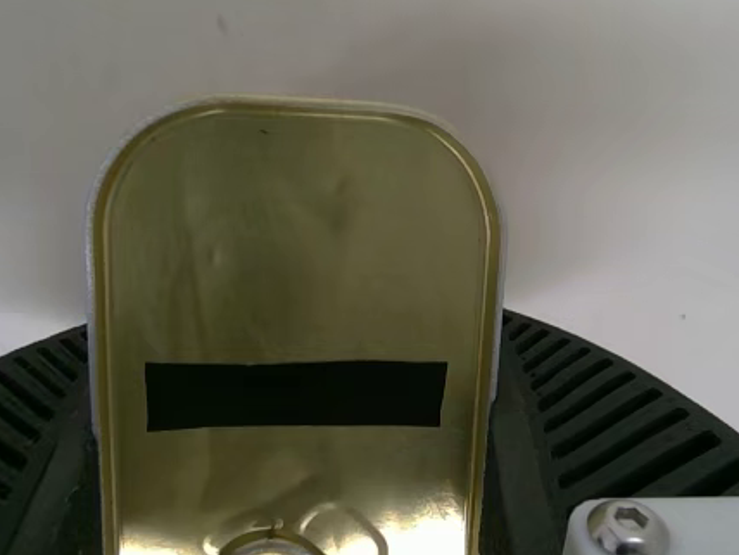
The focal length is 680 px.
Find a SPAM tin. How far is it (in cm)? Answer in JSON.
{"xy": [304, 267], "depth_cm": 9.2}
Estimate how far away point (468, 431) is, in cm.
9.6
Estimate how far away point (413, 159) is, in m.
0.092
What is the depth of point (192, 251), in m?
0.090
